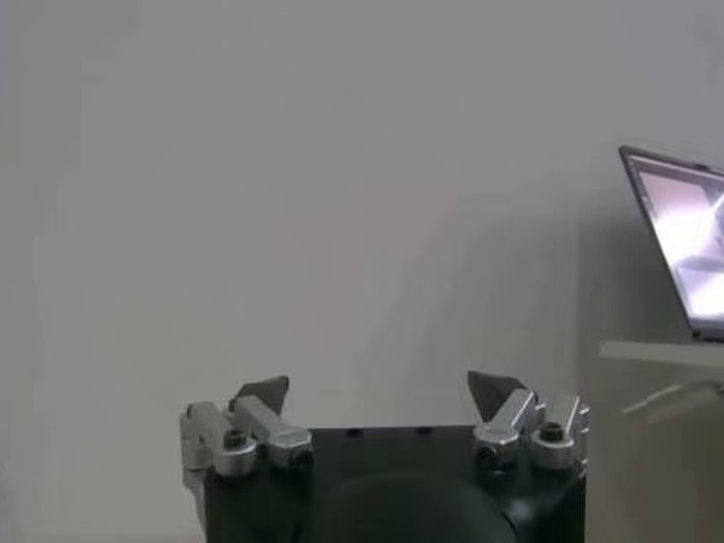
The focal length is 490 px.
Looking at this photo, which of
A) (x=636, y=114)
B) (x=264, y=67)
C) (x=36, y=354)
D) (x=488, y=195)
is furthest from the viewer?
(x=636, y=114)

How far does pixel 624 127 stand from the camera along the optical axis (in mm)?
748

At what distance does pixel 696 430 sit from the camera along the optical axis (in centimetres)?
71.2

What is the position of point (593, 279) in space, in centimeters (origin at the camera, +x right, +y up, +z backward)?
(33.9, -1.2, -70.8)

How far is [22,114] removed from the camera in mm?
462

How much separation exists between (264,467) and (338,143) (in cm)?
47.9

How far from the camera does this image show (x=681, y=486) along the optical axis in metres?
0.691

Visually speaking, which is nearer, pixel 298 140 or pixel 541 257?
pixel 298 140

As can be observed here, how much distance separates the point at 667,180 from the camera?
616 millimetres

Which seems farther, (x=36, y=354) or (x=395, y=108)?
(x=395, y=108)

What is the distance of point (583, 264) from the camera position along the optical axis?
70.4 centimetres

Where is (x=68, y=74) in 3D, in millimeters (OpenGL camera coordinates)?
(-283, 189, -474)

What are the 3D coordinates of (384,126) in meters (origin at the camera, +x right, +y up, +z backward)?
(0.027, 0.177, -0.598)

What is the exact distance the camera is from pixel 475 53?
649 mm

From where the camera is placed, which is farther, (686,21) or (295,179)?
(686,21)

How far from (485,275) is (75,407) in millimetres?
487

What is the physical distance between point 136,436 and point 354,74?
46.1cm

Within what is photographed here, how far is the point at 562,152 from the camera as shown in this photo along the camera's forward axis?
0.699m

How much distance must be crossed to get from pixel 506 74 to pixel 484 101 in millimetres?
56

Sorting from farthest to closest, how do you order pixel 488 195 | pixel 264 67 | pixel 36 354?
pixel 488 195
pixel 264 67
pixel 36 354

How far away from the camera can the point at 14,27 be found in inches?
18.02

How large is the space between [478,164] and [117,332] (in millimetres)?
473

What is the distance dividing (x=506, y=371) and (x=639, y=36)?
57.5 cm
